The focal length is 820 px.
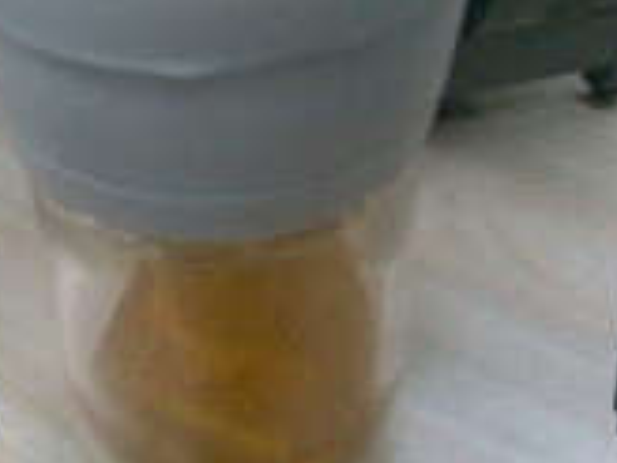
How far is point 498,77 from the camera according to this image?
0.217 m

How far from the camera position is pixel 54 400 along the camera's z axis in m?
0.174

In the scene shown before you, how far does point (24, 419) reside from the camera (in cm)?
17.1

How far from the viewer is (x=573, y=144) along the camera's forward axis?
23.5cm

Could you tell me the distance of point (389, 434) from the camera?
158 mm

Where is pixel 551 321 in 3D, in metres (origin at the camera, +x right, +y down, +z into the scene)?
(0.055, 0.021, 0.195)

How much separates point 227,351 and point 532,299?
10.8 cm

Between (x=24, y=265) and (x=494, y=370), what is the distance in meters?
0.115

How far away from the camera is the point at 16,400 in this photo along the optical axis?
0.174 m

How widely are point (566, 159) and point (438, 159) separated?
35 millimetres

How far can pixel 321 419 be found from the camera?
12.9 centimetres

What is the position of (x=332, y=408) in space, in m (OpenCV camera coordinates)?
(0.004, 0.028, 0.129)

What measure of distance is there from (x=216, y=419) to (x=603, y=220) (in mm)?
134

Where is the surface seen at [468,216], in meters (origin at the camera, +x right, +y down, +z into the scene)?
(0.041, -0.004, 0.216)

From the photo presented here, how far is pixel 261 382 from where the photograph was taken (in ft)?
0.388

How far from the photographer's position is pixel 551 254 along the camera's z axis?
209 mm
